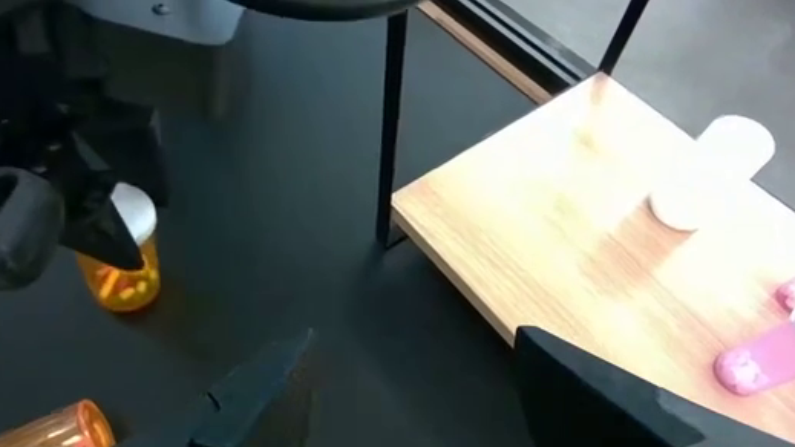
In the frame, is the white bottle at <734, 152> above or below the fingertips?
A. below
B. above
B.
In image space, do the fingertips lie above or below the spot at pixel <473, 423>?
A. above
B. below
A.
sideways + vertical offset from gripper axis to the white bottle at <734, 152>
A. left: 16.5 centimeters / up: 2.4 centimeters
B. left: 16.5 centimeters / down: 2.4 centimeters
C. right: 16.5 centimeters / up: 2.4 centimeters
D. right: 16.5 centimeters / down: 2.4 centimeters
C.
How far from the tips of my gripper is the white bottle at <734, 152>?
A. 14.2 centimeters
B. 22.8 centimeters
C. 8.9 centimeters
B.
